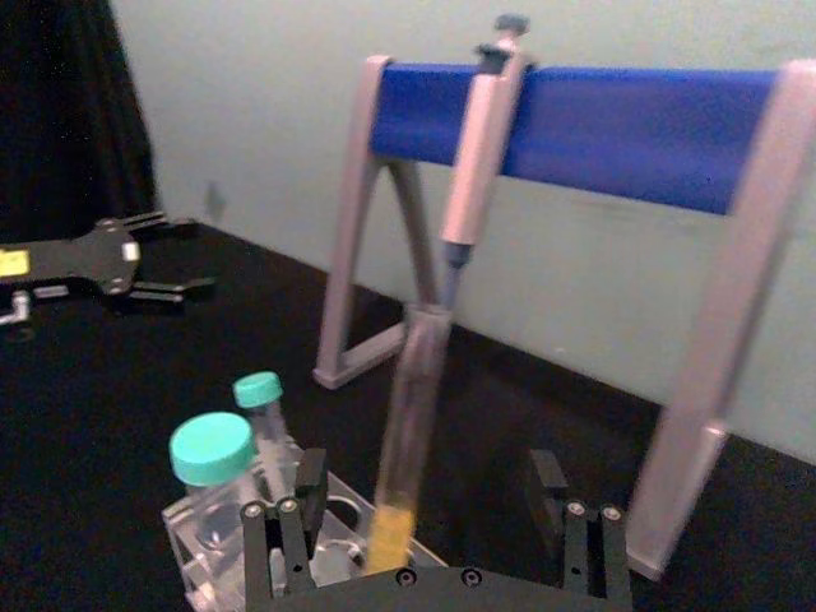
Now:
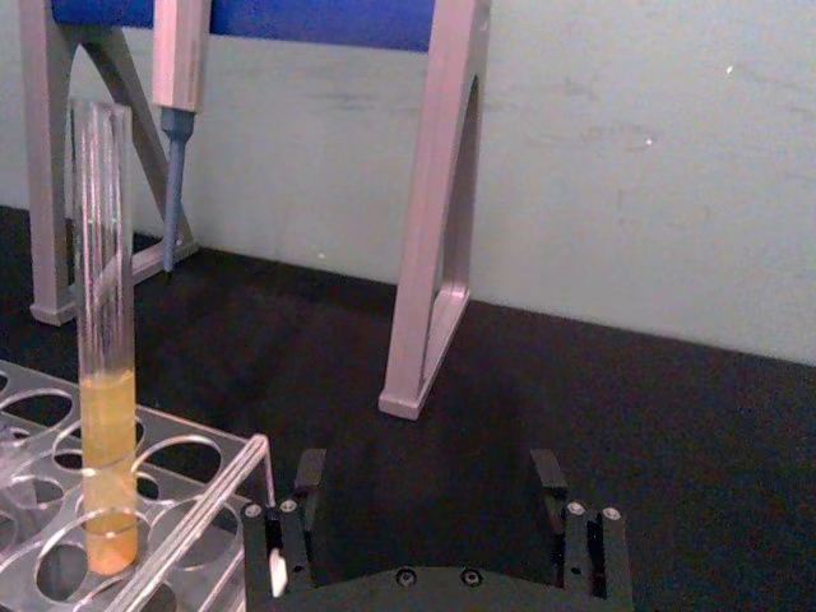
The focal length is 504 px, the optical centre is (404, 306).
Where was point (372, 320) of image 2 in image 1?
[609, 436]
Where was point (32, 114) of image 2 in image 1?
[343, 222]
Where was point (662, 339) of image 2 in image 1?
out of view
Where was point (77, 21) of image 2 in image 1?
[389, 152]
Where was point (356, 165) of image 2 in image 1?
[611, 271]
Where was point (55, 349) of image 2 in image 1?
[329, 408]
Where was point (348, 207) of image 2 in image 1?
[596, 309]
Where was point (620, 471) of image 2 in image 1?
out of view
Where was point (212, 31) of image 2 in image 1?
[502, 173]
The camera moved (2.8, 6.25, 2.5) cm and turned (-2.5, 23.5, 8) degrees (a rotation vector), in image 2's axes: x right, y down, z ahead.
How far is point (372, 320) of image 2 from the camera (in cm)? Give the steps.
In image 1: (609, 436)
Lens distortion: small
Without the rotation = (609, 436) rotated by (2.5, -23.5, -8) degrees = (405, 390)
Shift in y = 390 − 320 = 70 px
Pixels from centre = 390 − 306 = 84 px
Depth = (focal length × move down − pixels from centre × move ahead) / shift = (504 × 6.25 − 84 × 2.5) / 70 = (3150 − 210) / 70 = 2940 / 70 = 42.0 cm
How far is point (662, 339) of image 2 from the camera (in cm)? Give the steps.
In image 1: out of view, so can't triangulate
Depth by eye ≈ 42.1 cm
